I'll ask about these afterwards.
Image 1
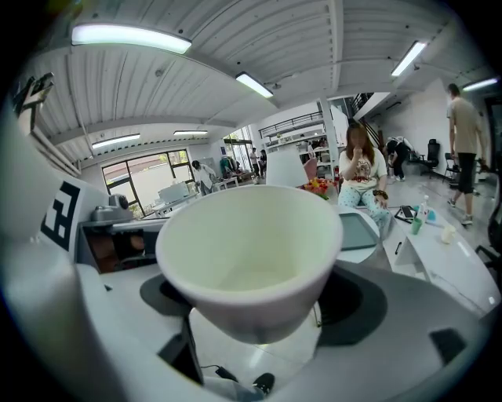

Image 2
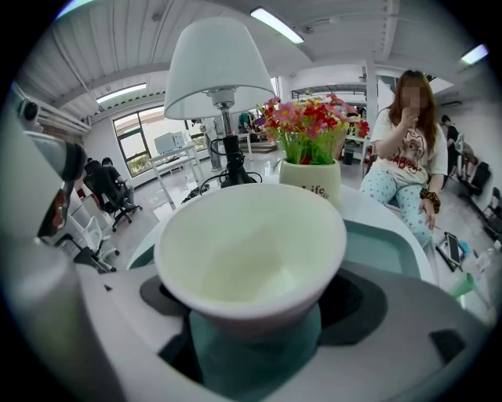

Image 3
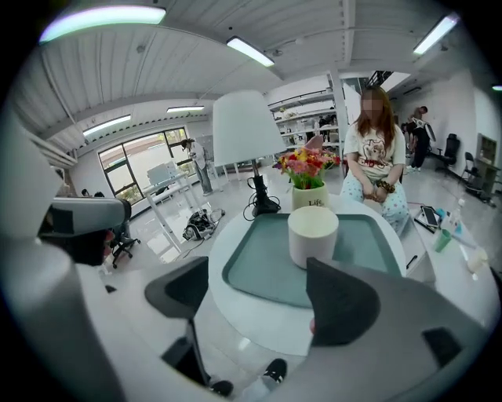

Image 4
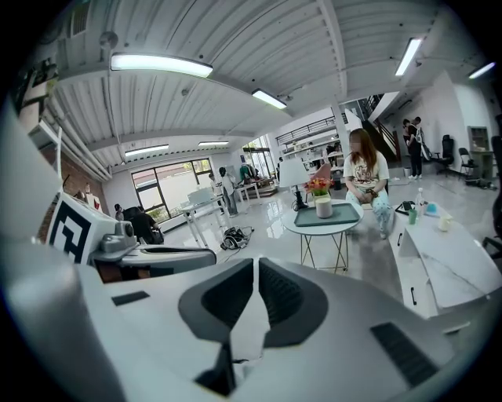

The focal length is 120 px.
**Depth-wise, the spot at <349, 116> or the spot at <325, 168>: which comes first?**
The spot at <325, 168>.

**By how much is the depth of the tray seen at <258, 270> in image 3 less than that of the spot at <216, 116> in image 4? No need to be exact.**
257 centimetres.

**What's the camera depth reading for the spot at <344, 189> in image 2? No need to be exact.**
Approx. 23 centimetres.

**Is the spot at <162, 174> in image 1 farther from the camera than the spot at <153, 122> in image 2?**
Yes.

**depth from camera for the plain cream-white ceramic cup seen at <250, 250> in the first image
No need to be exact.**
Approx. 11 centimetres.

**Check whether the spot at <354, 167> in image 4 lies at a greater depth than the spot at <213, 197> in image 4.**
No.

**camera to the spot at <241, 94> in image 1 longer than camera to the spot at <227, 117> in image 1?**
No.

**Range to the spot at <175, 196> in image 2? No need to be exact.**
Approx. 206 centimetres.

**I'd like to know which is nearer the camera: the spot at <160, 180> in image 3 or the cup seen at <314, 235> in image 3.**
The cup seen at <314, 235> in image 3.

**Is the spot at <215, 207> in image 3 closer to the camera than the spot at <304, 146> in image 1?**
Yes.

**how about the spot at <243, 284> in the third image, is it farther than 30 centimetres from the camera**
No.

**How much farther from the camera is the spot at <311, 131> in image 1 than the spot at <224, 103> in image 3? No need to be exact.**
286 centimetres.

